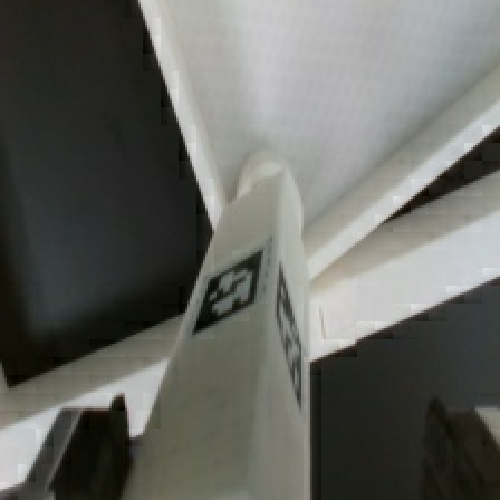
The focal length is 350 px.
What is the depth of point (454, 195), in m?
0.20
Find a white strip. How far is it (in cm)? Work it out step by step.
Pixel: (476, 114)
Endpoints: (393, 157), (418, 188)
Span in pixels = sqrt((418 - 393)^2 + (188 - 157)^2) = 40 px
Actual span: about 2.1 cm
Distance = focal length * actual span / span in pixels = 350 * 2.1 / 40 = 18.4 cm
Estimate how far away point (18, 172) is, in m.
0.19
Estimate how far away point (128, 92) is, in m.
0.19
